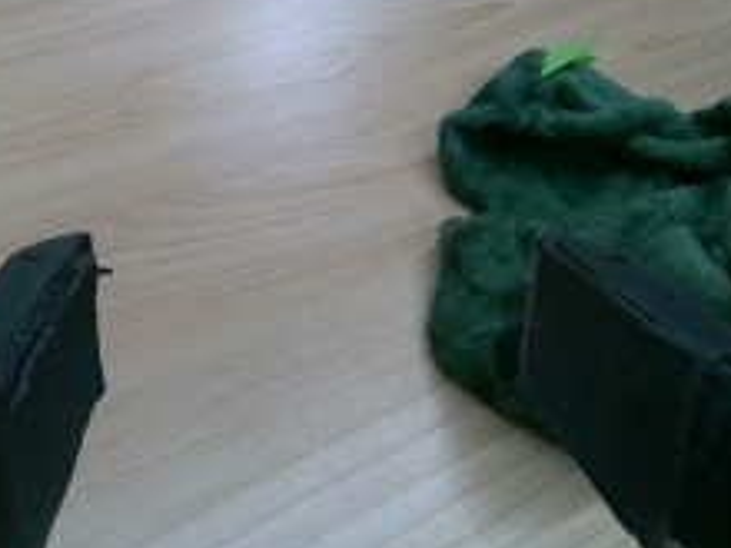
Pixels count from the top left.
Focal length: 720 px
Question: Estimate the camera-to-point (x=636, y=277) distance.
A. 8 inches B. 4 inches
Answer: B.

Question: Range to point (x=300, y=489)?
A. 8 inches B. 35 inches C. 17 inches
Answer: A.

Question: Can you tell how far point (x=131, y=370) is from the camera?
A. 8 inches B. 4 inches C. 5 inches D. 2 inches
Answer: A.

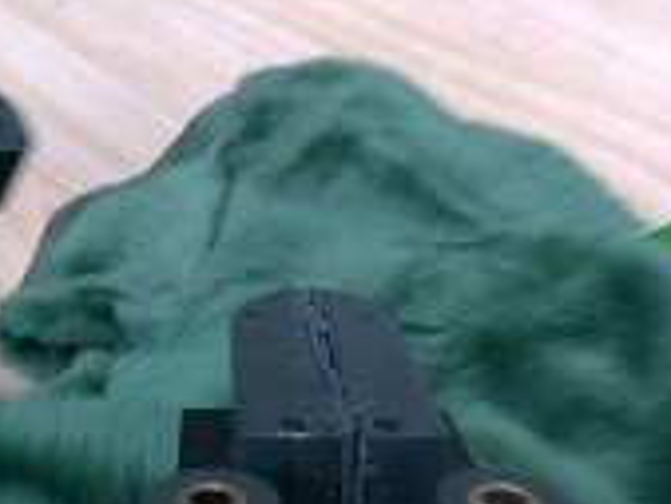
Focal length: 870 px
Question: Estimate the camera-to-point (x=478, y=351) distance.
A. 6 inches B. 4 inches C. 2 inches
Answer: A.

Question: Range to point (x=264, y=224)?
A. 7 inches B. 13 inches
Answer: A.

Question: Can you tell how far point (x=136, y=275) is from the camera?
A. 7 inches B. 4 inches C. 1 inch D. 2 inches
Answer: A.

